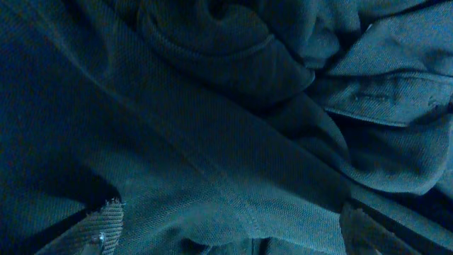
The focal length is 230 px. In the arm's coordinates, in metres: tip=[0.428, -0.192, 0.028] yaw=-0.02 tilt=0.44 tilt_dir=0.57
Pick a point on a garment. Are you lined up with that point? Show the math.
Garment: at (228, 152)
Where the gripper would land: (220, 200)
Gap right in the image ≈ 0.003 m
Gap up in the image ≈ 0.023 m
Image right, in the arm's axes = (cos(yaw), sin(yaw)) = (cos(-0.02), sin(-0.02)) = (1.000, -0.020)
Image up, in the arm's axes = (-sin(yaw), cos(yaw)) = (0.020, 1.000)
Move = gap right * image right + gap up * image up = 0.003 * (1.000, -0.020) + 0.023 * (0.020, 1.000) = (0.003, 0.023) m
New position = tip + move = (0.428, -0.192) + (0.003, 0.023) = (0.431, -0.169) m
Distance to move = sqrt(0.003^2 + 0.023^2) = 0.023 m
Lined up (within 0.02 m)? 0.023 >= 0.02, so no
